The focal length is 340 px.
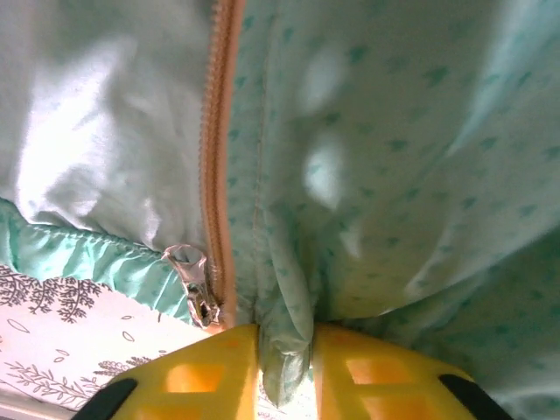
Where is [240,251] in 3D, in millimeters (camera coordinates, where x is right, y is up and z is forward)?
(-11, -11, 87)

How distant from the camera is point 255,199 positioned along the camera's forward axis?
0.082m

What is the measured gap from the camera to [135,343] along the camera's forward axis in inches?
4.75

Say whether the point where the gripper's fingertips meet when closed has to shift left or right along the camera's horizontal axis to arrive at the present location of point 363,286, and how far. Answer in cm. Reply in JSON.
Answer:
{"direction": "right", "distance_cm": 1.9}

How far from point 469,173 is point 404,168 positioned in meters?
0.013

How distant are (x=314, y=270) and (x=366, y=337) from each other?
0.064 feet

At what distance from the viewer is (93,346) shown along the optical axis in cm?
12.3

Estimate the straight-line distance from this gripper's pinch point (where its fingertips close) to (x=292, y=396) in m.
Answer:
0.017

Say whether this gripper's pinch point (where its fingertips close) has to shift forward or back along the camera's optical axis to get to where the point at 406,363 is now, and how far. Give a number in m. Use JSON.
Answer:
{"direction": "back", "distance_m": 0.026}

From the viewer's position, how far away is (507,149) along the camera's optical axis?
68mm

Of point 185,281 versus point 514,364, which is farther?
point 185,281

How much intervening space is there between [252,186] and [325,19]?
38mm

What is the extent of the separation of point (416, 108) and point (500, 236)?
0.109 ft

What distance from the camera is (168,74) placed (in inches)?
2.89

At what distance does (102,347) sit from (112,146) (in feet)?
0.266

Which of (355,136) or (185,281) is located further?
(185,281)

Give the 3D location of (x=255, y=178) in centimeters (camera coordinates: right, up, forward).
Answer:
(-0.6, 0.7, 8.0)

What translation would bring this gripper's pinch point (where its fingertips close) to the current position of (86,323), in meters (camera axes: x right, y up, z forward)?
(-0.069, -0.004, 0.024)

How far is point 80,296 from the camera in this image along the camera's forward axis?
0.111 meters

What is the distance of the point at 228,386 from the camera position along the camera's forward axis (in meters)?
0.062

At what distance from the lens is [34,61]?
7.2 cm

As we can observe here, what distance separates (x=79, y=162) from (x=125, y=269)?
3.1 centimetres

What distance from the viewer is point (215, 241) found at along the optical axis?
88 millimetres

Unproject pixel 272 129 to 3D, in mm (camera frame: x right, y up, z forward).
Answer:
(-2, 17, 73)
